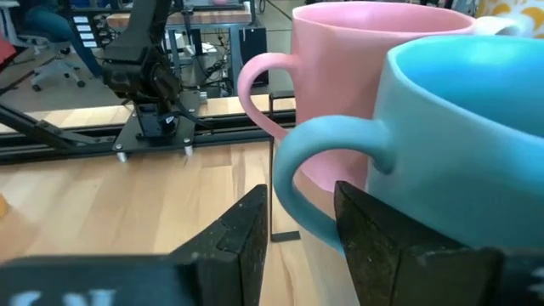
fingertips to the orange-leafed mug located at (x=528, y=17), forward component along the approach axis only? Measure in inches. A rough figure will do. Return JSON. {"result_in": 3}
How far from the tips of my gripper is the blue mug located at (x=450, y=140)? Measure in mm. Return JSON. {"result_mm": 58}
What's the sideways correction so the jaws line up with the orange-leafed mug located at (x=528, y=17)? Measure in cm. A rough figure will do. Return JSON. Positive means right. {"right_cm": 12}
